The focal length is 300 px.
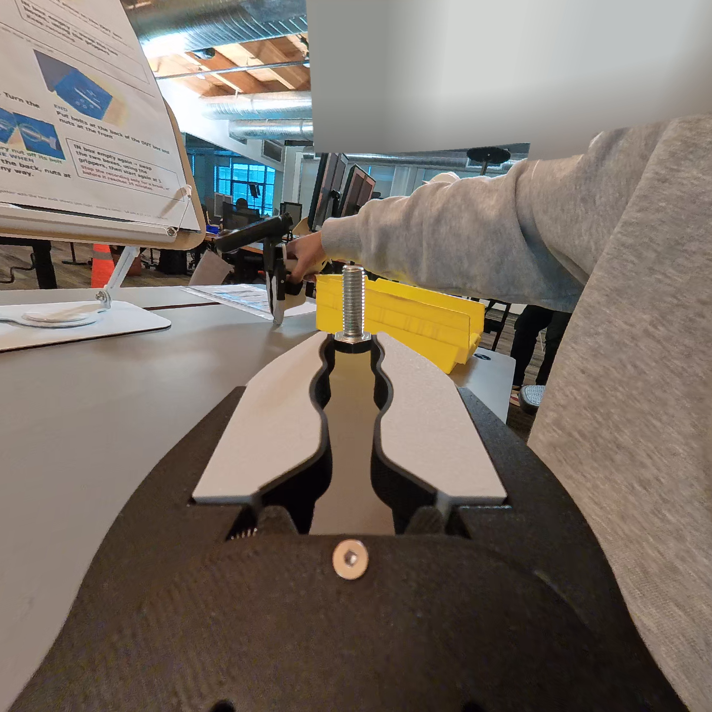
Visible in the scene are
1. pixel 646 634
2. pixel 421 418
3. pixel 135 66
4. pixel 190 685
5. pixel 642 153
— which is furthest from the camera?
pixel 135 66

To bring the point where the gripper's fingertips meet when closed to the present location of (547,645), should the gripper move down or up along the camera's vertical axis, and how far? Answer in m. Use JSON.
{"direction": "down", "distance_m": 0.049}

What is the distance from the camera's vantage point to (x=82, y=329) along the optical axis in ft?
1.284

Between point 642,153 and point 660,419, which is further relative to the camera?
point 642,153

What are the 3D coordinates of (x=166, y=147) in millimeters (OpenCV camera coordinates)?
(-267, -293, 421)

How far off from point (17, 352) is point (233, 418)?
0.404 meters

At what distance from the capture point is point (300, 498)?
0.071m

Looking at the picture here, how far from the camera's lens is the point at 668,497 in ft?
0.502

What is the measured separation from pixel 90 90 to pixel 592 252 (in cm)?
57.8

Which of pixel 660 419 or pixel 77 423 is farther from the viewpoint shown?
pixel 77 423

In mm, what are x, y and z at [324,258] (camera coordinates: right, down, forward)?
(-57, -174, 534)

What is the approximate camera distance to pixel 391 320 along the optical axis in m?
0.494

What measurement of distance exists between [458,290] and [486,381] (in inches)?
6.19

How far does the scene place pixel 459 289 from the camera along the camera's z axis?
0.432 meters

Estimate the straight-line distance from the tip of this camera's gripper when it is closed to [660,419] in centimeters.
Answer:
17.4

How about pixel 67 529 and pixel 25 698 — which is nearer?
pixel 25 698

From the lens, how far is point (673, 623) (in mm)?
140

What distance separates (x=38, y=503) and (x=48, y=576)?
5.3 cm

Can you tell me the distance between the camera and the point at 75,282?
314.1 cm

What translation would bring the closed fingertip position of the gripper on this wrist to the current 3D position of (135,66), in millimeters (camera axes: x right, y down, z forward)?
(-297, -383, 261)

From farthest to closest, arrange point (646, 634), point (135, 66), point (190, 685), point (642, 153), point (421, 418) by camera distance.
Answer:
point (135, 66) > point (642, 153) > point (646, 634) > point (421, 418) > point (190, 685)

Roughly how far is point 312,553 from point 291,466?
0.022 m

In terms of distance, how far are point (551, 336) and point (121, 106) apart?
2.227m

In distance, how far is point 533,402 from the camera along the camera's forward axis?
370 millimetres

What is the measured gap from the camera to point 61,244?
4.607m

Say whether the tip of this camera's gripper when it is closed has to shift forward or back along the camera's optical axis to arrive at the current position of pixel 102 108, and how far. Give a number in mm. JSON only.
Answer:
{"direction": "forward", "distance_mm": 214}

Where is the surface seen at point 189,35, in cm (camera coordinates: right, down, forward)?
(-174.8, -337.0, 314.0)
